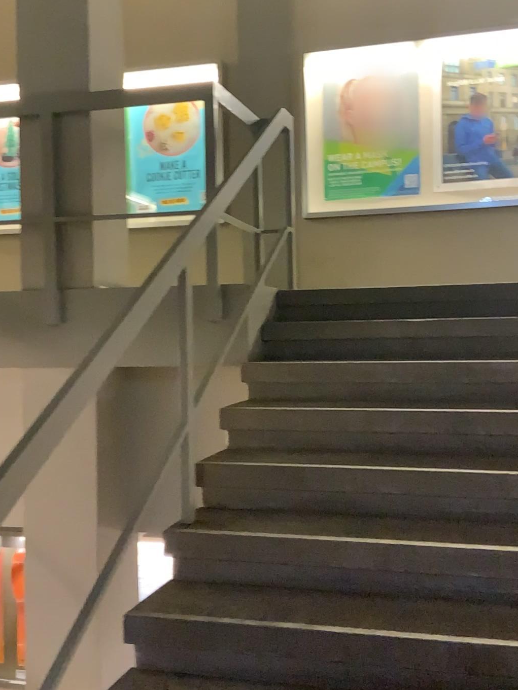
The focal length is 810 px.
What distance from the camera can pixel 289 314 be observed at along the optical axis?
3796mm

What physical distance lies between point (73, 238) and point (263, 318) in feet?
3.14

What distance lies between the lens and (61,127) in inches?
147

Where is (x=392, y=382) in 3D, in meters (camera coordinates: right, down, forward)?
(0.54, 0.15, 3.26)

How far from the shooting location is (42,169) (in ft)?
12.2

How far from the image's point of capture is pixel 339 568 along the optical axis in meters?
2.45

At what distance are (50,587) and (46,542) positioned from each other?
8.4 inches

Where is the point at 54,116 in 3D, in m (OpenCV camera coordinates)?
(-0.95, -1.06, 3.72)

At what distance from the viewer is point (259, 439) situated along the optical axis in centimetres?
309

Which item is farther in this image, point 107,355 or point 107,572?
point 107,572

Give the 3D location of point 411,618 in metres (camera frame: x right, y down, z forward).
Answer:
(0.42, 0.74, 2.23)

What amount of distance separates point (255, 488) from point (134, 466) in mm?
1263

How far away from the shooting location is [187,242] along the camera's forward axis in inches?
110

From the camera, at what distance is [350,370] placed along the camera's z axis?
3.34 m

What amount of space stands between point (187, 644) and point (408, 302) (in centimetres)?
201

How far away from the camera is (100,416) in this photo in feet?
12.9

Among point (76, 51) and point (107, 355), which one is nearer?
point (107, 355)

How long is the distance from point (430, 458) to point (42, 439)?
1479mm

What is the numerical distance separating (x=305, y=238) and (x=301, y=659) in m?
2.56

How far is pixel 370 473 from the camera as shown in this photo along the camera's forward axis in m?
2.76
